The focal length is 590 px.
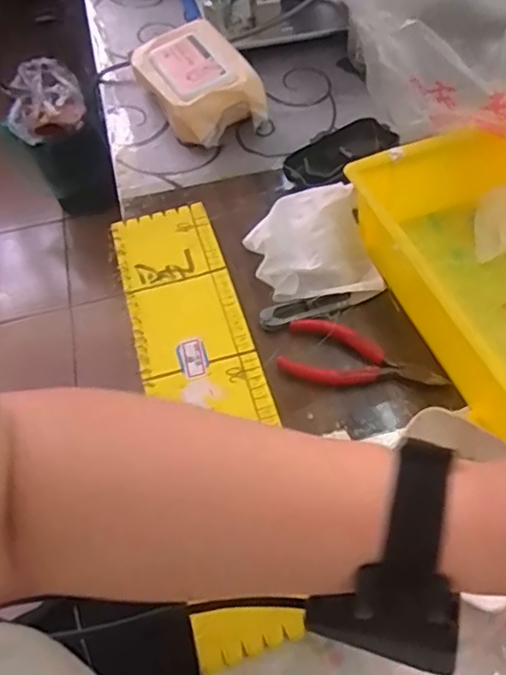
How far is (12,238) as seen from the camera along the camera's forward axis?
1538 millimetres

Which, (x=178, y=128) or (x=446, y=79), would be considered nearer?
(x=446, y=79)

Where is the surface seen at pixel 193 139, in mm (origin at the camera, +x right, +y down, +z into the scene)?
(-57, -197, 578)

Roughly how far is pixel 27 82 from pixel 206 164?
3.148 feet

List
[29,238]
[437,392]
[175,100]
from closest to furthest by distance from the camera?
[437,392] → [175,100] → [29,238]

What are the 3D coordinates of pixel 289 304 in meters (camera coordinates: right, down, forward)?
(0.029, -0.027, 0.449)

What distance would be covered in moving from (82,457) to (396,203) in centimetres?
32.2

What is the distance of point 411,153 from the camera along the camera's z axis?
43.9 cm

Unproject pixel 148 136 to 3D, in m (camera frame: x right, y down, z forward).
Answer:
(-0.104, -0.206, 0.600)

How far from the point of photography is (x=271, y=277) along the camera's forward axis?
0.461 metres

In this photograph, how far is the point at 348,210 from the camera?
18.31 inches

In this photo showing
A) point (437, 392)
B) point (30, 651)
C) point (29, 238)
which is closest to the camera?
point (30, 651)

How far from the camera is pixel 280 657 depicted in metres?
0.321

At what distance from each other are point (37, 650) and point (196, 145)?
1.500 ft

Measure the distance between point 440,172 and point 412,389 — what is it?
0.172 m

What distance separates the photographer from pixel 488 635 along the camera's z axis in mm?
313

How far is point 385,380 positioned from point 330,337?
0.169ft

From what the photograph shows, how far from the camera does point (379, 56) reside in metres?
0.460

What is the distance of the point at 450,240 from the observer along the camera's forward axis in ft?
1.543

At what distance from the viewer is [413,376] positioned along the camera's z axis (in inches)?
15.88

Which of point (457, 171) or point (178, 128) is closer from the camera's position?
point (457, 171)

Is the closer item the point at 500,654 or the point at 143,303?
the point at 500,654

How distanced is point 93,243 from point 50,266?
14.5cm
